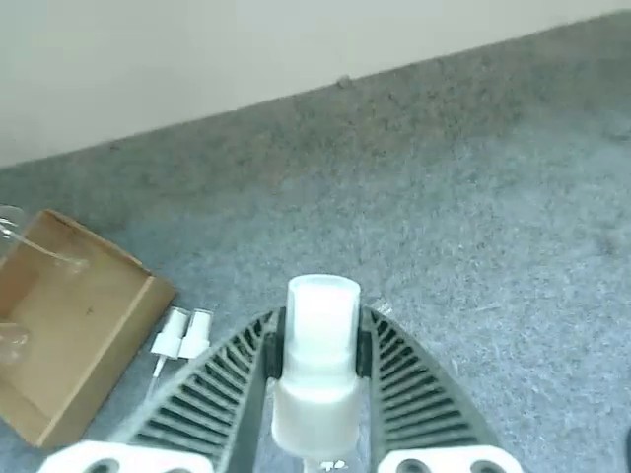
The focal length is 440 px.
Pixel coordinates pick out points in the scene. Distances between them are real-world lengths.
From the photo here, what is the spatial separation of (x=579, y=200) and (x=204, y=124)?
0.373 m

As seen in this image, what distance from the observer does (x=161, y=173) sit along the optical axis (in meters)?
0.473

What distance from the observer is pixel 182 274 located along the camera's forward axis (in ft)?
1.377

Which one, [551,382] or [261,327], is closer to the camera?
[261,327]

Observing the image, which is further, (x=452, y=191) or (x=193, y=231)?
(x=193, y=231)

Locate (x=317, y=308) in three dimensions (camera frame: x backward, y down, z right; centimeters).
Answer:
(-10.9, 1.8, -0.2)

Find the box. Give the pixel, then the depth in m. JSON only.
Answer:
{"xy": [89, 346], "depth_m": 0.410}

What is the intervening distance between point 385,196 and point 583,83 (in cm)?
20.8

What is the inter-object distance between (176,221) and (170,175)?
2.22 inches

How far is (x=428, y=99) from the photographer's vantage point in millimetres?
436

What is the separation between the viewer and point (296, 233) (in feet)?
1.349

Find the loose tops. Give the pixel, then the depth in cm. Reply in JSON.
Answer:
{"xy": [174, 331], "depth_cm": 37.8}

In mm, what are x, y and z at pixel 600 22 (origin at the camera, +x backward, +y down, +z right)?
(-426, -207, 263)

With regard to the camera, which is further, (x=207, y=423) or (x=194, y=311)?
(x=194, y=311)

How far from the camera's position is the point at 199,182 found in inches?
18.02

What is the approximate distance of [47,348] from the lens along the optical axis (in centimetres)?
41.8

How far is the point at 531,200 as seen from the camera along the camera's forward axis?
1.230 ft

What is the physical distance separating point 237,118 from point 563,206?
1.078 feet

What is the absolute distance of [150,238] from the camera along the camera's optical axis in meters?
0.444
